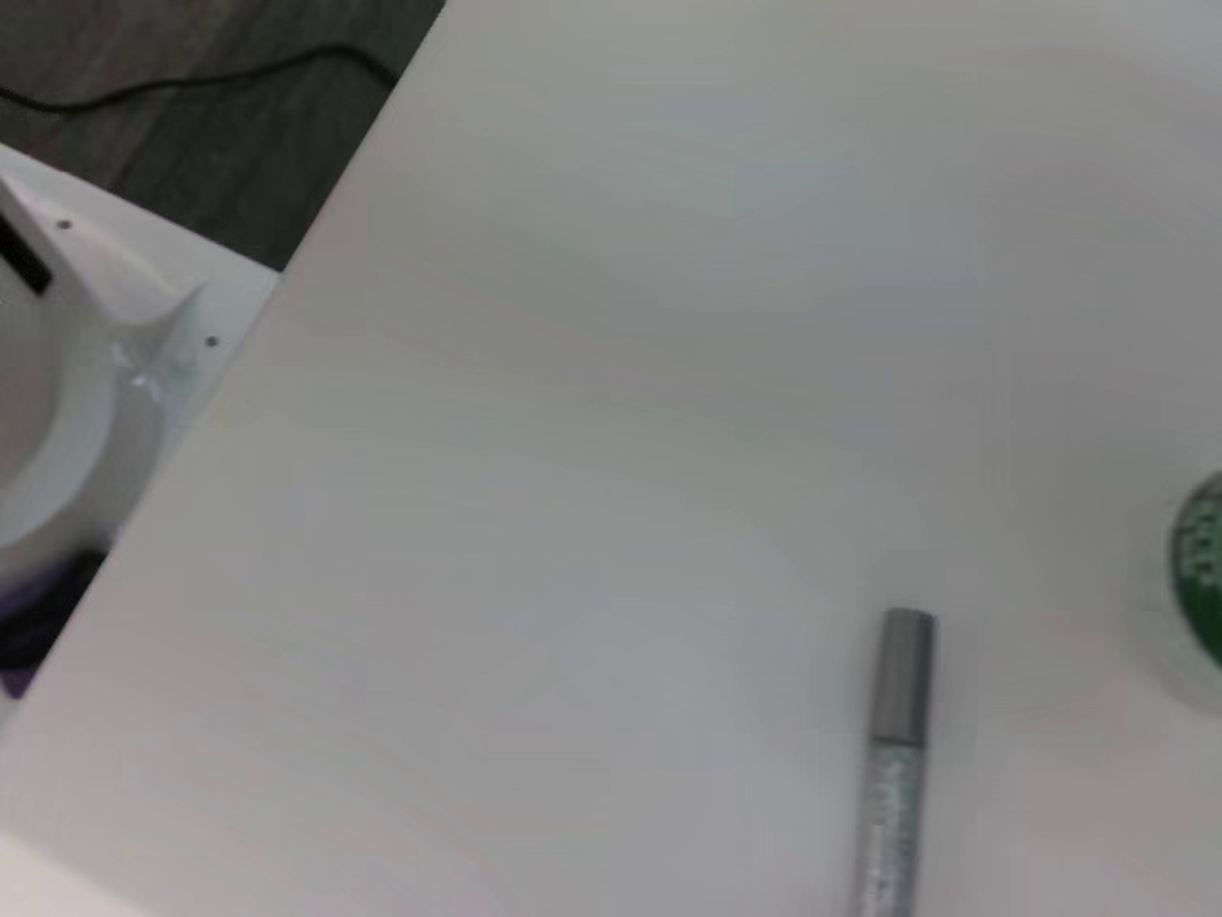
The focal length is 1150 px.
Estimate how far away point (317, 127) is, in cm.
128.2
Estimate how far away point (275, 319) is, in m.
0.302
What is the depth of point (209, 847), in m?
0.262
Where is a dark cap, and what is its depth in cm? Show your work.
Location: (909, 631)
Edges: (897, 741), (910, 610)
Size in the image = sqrt((910 - 897)**2 + (741 - 610)**2) = 132 px
Physical size ~ 3.3 cm
Distance = focal length * physical size / size in the image = 1150 * 3.3 / 132 = 28.8 cm
